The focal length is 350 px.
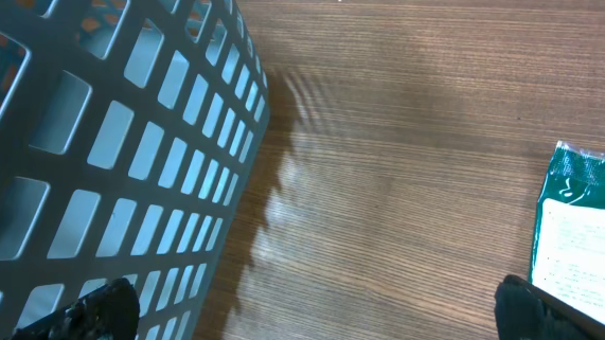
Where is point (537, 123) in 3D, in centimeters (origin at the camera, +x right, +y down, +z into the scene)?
(19.7, -3.9, 27.7)

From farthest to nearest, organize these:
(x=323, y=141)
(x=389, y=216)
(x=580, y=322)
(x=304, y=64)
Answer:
1. (x=304, y=64)
2. (x=323, y=141)
3. (x=389, y=216)
4. (x=580, y=322)

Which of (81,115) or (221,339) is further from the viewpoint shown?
(221,339)

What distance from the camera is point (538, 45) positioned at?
0.962ft

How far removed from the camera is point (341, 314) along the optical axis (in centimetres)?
27.9

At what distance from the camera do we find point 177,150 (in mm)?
195

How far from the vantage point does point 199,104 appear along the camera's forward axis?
0.675 feet

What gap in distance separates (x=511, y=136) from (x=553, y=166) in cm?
4.0

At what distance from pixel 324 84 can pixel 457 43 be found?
12.8 centimetres

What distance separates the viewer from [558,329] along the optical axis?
2.50 inches

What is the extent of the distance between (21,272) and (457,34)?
0.349 meters

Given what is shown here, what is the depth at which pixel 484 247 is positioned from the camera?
0.867 ft

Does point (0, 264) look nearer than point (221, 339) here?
Yes

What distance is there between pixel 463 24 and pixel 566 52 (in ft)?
0.294

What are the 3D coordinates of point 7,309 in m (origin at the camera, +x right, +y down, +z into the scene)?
(-0.101, 0.048, 0.121)

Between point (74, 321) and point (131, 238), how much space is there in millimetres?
108

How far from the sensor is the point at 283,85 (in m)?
0.348

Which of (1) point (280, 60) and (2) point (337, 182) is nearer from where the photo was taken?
(2) point (337, 182)

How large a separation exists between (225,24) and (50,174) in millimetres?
127

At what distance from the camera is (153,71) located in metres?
0.159

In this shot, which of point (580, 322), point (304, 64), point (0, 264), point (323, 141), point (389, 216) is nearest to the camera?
point (580, 322)

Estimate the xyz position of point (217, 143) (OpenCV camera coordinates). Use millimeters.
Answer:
(-59, -18, 245)

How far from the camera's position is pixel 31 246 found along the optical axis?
0.124 meters
